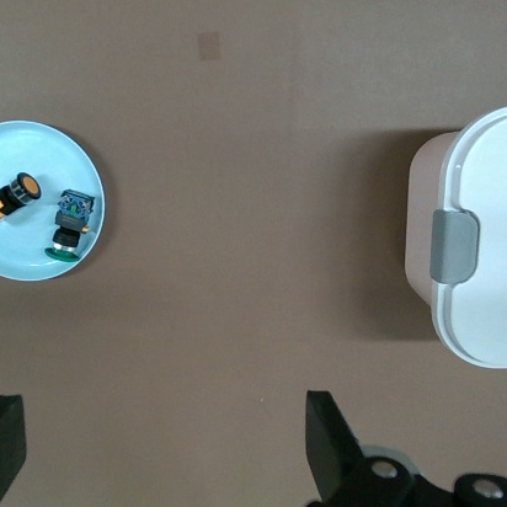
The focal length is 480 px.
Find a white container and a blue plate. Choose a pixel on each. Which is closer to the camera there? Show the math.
White container: at (496, 252), depth: about 41.3 cm
Blue plate: at (4, 149), depth: about 55.0 cm
Comparison: 41.3 < 55.0
Closer: white container
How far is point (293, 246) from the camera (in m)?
0.571
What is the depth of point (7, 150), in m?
0.551
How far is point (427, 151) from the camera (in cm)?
48.9
